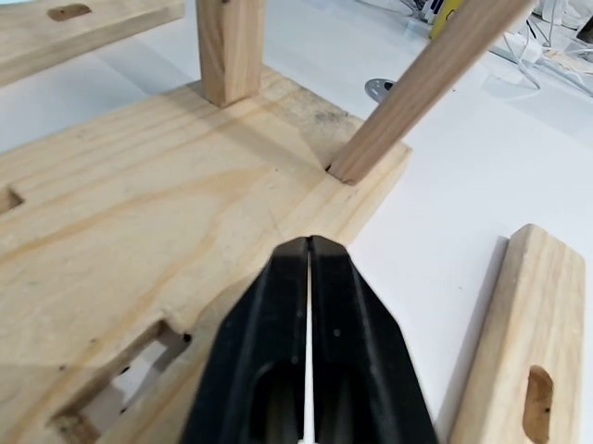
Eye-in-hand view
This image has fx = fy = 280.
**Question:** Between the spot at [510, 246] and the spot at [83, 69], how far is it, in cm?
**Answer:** ~31.9cm

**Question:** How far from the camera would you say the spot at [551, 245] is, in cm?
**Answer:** ~17.3cm

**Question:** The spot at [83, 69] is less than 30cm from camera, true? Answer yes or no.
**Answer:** Yes

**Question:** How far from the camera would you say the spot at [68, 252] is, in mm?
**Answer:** ~98mm

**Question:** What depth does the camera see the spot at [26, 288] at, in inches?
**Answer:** ~3.5in

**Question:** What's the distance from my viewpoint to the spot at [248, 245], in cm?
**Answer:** ~11.7cm

